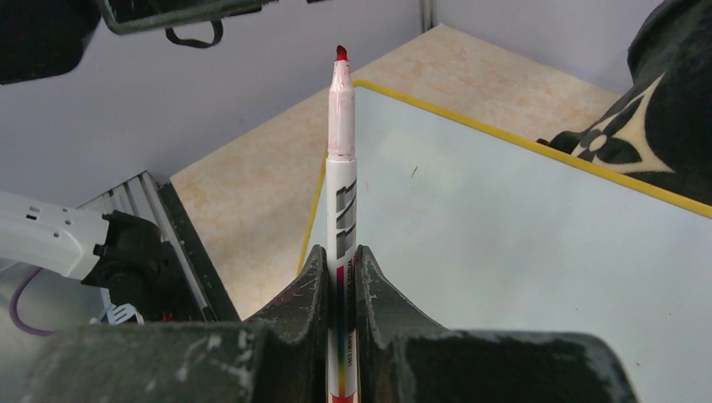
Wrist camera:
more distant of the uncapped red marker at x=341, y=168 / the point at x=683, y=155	The point at x=683, y=155
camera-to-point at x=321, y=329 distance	7.0 centimeters
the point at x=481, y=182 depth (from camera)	27.5 centimeters
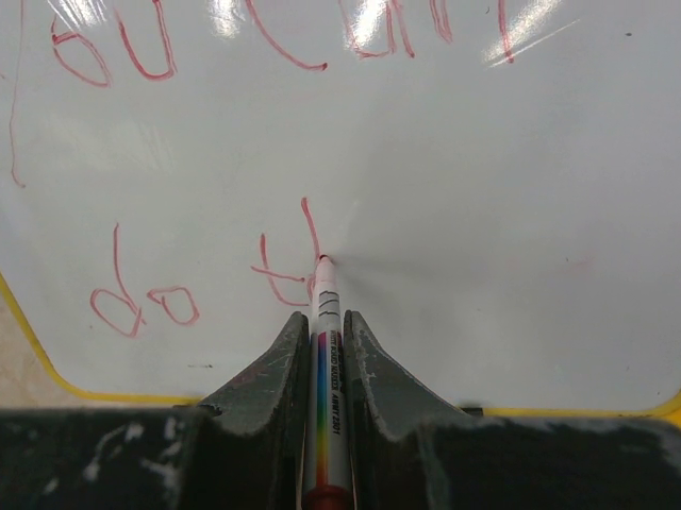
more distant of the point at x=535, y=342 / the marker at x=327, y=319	The point at x=535, y=342
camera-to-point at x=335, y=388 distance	10.7 centimeters
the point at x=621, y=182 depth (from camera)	16.7 centimeters
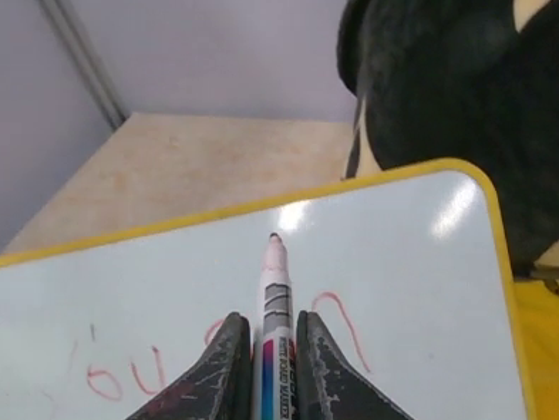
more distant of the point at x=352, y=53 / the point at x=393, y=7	The point at x=352, y=53
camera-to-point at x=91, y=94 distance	101.6 centimeters
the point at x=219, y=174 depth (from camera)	82.7 centimeters
